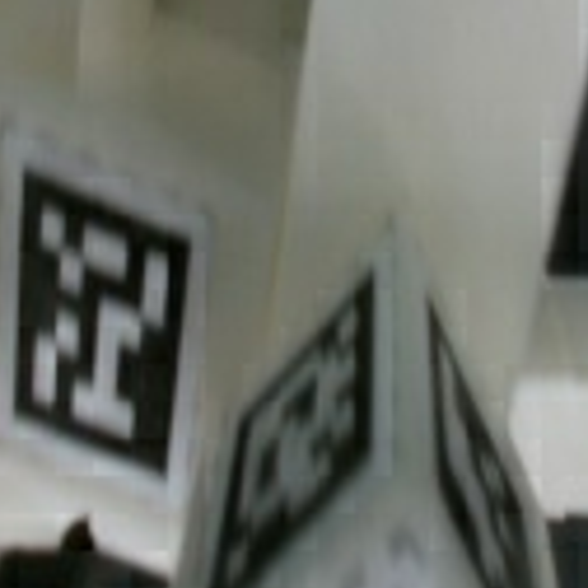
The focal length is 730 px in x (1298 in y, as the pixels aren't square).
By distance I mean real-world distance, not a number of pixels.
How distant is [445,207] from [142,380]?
4.1 cm

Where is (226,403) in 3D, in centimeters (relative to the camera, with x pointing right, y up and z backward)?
(-0.9, -0.8, -9.7)

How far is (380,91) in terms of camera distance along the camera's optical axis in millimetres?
84

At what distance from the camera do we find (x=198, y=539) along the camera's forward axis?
83 millimetres

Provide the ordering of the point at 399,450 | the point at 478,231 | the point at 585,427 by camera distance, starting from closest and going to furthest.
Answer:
the point at 399,450, the point at 478,231, the point at 585,427

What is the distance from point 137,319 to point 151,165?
12 mm

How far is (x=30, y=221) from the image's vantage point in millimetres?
94

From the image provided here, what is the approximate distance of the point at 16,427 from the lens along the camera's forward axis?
10.3cm

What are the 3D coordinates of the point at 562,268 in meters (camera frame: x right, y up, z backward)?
(0.071, 0.004, -0.190)

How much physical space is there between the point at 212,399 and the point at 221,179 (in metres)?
0.017

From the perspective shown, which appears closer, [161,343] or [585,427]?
[161,343]

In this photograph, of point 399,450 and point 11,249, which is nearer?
point 399,450

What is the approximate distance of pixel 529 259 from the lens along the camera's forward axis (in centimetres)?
8.7

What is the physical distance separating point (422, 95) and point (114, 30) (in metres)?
0.095

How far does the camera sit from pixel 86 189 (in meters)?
0.092

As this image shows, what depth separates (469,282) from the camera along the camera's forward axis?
8.8cm

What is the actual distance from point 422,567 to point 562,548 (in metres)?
0.170

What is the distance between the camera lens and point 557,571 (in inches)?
8.48

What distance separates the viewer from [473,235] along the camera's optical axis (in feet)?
0.284

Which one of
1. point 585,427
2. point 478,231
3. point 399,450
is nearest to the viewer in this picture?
point 399,450

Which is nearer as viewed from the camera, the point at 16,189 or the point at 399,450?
the point at 399,450

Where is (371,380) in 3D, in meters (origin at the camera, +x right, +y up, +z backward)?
(0.008, -0.005, -0.073)
